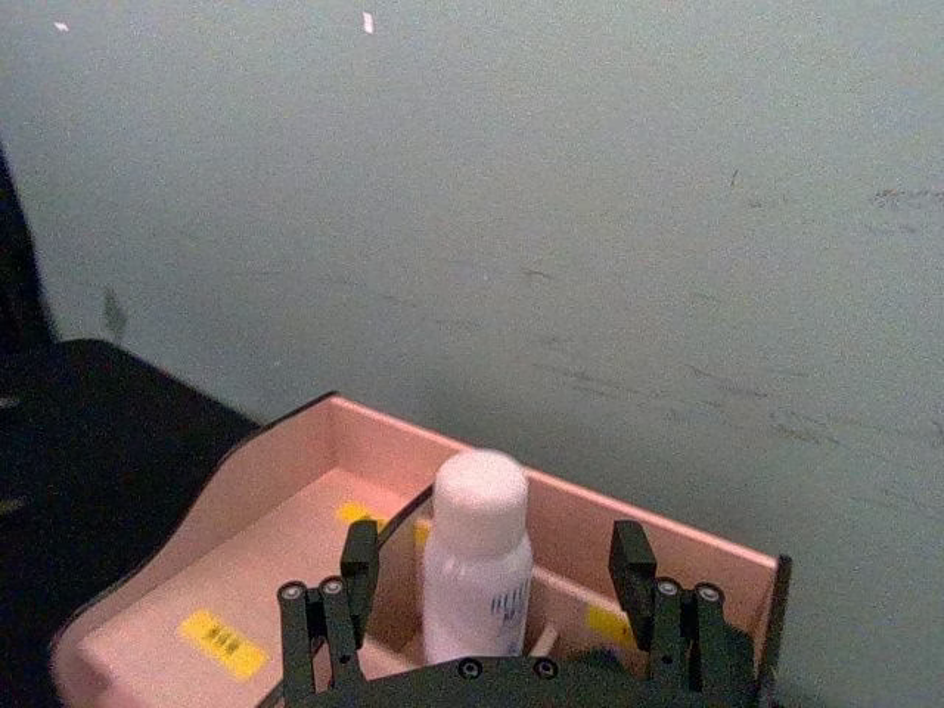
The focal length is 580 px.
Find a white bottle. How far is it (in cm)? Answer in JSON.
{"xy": [477, 556], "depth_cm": 21.3}
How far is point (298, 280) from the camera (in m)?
0.498
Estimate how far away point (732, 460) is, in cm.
32.3
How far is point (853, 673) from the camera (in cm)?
32.3
